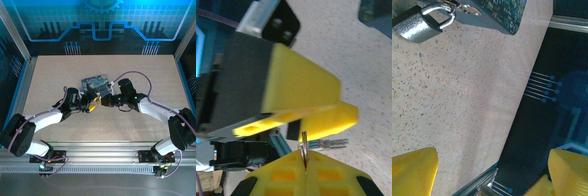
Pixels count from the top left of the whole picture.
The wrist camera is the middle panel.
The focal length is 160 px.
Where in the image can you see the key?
[332,143]

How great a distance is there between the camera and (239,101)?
0.078 m

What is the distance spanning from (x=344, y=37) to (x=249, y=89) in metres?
0.256

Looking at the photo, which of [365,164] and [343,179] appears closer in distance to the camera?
[343,179]

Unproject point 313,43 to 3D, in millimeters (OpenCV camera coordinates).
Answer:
(44, -123, 361)

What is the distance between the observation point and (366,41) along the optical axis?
0.242 meters

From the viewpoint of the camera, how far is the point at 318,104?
7.6 centimetres

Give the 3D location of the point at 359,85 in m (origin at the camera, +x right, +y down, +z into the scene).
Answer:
(0.103, -0.020, 0.243)

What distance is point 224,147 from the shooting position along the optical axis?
38.6 centimetres

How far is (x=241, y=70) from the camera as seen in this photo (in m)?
0.083

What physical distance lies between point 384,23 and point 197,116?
183 millimetres

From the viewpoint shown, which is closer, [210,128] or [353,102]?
[210,128]

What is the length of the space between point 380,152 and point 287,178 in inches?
7.10

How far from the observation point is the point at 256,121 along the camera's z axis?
0.073 m

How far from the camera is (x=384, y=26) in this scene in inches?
6.46

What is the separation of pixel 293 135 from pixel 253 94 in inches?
3.97

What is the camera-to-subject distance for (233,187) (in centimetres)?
74.9

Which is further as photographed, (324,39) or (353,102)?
(324,39)
